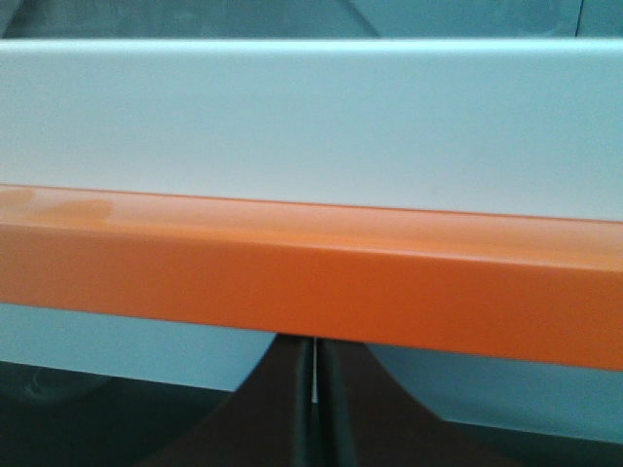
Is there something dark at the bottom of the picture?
Yes, the bottom of the picture has dark shapes in it.
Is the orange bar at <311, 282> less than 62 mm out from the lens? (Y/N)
N
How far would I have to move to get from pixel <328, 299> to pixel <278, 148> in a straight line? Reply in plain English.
The real-world distance between pixel <328, 299> and pixel <278, 148> is approximately 39 mm.
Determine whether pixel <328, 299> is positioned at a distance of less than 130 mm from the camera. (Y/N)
Y
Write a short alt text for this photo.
A close-up of a glossy orange bar running across a pale blue-white surface, with dark gripper jaws below.
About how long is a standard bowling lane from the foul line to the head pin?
About 60 feet (18 metres)
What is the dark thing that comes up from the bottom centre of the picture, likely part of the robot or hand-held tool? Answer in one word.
Gripper
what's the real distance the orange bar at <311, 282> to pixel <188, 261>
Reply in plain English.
distance from the orange bar at <311, 282> to pixel <188, 261> is roughly 26 mm
